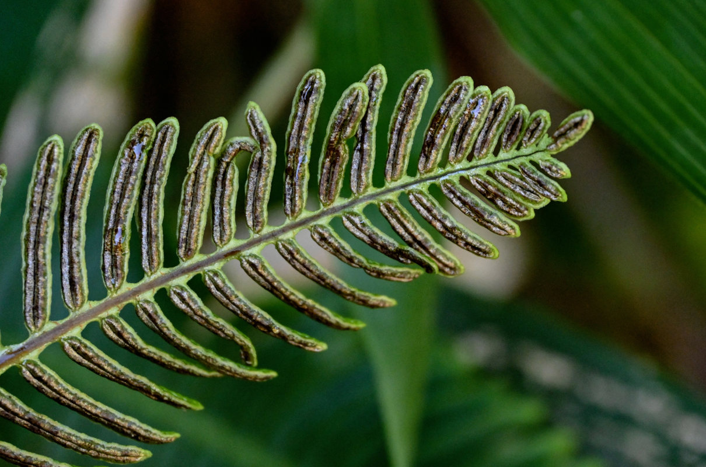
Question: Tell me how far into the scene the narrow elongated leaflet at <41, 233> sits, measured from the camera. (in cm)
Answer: The camera is 11.0 cm from the narrow elongated leaflet at <41, 233>.

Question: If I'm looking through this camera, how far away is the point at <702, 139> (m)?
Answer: It's 0.142 m away.

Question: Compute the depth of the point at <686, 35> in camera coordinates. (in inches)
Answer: Roughly 5.7 in.

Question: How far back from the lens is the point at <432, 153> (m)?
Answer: It's about 0.115 m away.

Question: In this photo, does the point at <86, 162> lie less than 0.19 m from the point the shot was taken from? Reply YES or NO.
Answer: YES.

